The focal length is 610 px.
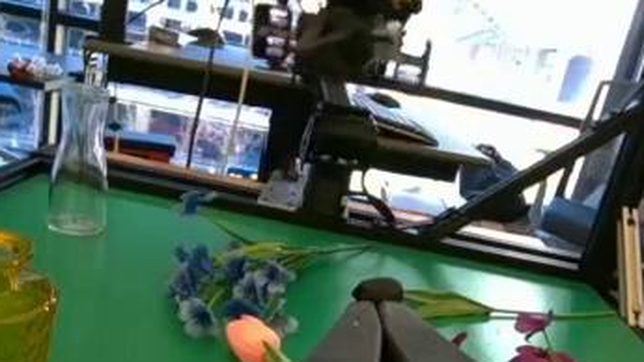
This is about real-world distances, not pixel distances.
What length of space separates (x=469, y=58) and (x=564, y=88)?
0.605 m

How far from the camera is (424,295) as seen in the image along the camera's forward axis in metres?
0.614

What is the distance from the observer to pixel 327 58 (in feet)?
1.841

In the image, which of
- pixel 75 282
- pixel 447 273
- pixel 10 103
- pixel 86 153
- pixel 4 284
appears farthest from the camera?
pixel 10 103

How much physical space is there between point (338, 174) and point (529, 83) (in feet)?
10.430

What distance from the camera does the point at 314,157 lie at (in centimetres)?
76.5

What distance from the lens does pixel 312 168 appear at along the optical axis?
0.775m

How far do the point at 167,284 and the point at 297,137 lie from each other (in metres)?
0.621

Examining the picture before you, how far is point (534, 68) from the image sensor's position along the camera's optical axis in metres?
3.632

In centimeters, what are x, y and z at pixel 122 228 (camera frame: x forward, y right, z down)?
(64.9, -21.5, 5.2)

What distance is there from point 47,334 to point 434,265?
1.638 feet

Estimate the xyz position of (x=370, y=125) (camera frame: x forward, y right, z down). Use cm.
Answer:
(74.9, 6.0, -6.6)

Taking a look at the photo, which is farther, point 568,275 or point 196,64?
point 196,64

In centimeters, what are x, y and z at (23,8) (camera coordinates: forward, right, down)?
(355.2, -172.6, -99.3)

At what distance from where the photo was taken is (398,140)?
1192 mm

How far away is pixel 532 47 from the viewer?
360.7cm

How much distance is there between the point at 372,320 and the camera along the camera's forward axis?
9.2 centimetres

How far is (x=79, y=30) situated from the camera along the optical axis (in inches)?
141.71

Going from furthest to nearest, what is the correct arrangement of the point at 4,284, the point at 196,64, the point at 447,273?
1. the point at 196,64
2. the point at 447,273
3. the point at 4,284

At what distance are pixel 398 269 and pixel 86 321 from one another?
0.362 metres

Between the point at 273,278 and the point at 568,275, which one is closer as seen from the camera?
the point at 273,278

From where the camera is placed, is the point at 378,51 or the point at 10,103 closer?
the point at 378,51

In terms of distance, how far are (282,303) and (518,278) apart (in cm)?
35.2
